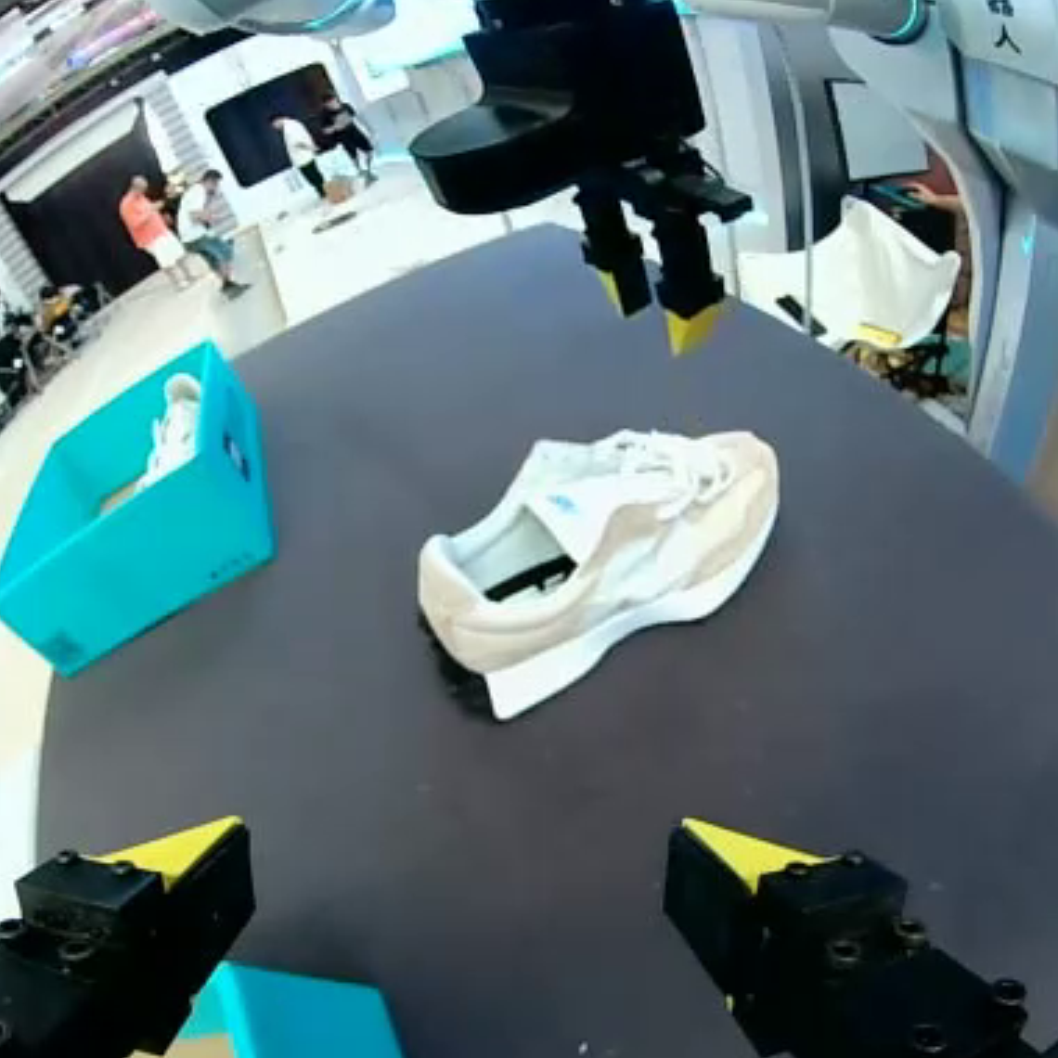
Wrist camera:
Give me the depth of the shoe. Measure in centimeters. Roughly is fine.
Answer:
It's about 33 cm away.
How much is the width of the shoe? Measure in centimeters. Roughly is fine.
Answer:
It measures about 14 cm.
